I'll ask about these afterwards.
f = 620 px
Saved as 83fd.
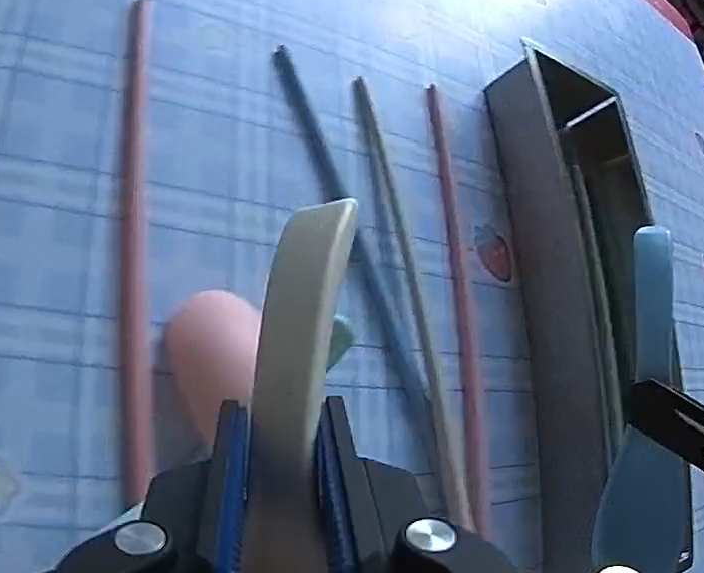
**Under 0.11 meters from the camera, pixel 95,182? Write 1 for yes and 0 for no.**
0

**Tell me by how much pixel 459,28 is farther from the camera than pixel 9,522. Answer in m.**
0.195 meters

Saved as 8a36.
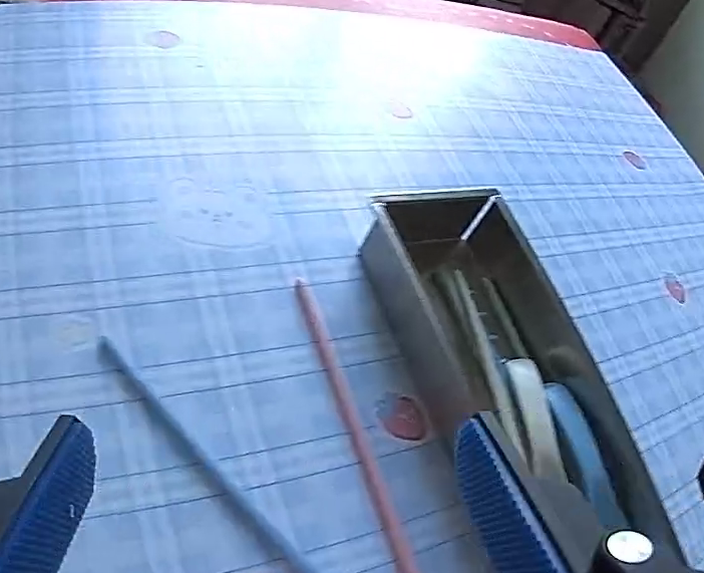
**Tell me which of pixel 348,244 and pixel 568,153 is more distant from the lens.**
pixel 568,153

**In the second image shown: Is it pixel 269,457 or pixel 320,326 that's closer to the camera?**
pixel 269,457

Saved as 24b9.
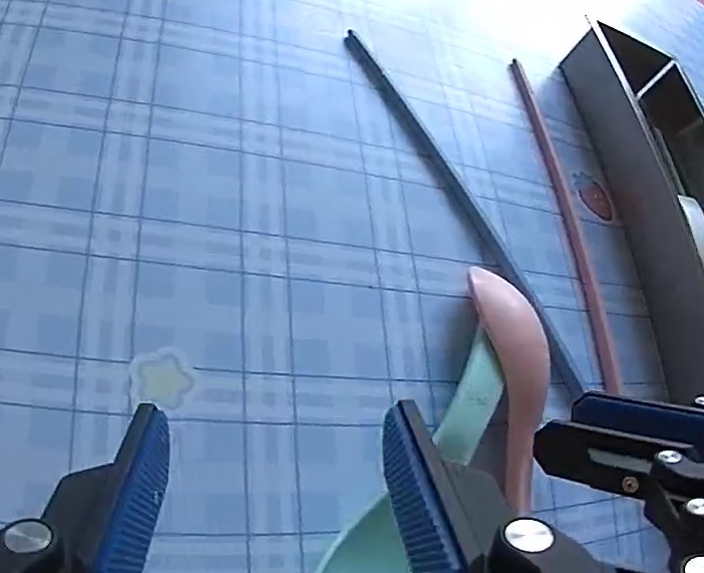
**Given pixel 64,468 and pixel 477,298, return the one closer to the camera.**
pixel 64,468

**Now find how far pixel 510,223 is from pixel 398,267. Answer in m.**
0.069 meters

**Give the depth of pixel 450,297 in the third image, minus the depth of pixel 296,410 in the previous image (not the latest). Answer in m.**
-0.053 meters

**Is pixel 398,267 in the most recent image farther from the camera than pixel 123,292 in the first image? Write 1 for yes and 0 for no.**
1

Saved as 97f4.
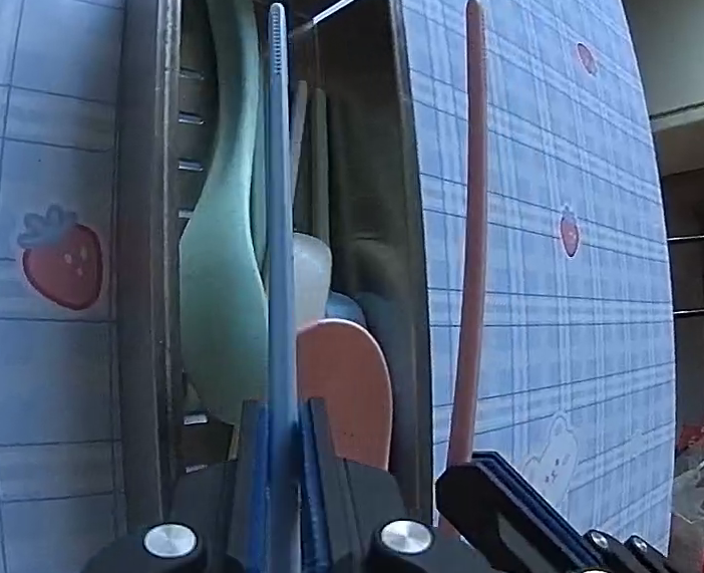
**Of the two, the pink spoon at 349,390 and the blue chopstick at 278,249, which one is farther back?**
the pink spoon

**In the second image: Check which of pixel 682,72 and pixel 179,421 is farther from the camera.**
pixel 682,72

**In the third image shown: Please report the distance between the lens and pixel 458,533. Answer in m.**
0.082 meters

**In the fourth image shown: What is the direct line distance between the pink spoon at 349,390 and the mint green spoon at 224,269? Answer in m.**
0.049 meters

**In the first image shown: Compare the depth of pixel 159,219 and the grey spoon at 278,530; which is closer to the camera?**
the grey spoon at 278,530

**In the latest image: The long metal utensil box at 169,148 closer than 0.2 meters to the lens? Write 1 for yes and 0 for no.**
1

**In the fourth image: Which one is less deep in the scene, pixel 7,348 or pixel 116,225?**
pixel 7,348

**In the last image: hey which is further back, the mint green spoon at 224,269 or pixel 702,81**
pixel 702,81

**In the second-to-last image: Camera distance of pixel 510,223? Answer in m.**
0.270 meters

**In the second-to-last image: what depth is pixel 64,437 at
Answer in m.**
0.156 meters

